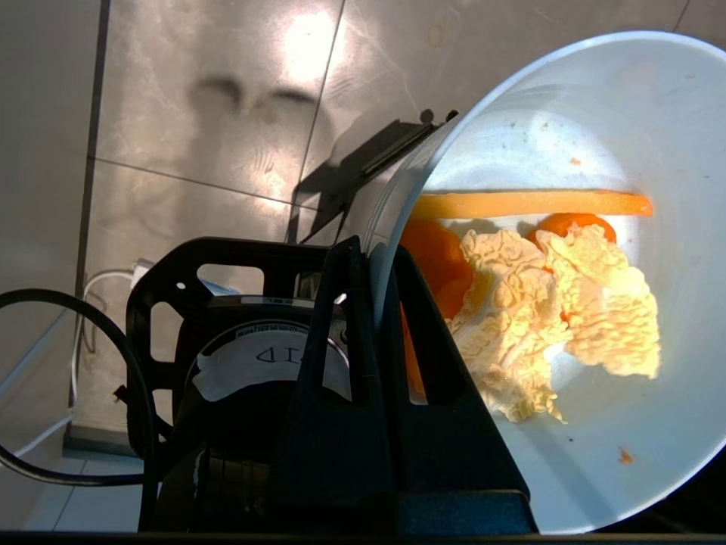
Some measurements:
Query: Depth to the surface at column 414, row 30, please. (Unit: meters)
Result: 0.876
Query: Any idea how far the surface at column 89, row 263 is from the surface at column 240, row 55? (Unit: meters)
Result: 0.493
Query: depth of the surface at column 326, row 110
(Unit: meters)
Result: 0.901
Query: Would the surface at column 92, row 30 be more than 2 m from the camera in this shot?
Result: No.
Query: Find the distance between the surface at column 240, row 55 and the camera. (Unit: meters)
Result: 0.844
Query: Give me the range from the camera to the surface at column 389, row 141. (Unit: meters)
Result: 0.938
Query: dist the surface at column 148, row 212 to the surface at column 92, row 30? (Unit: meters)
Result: 0.326
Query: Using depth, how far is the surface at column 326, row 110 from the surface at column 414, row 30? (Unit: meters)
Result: 0.205
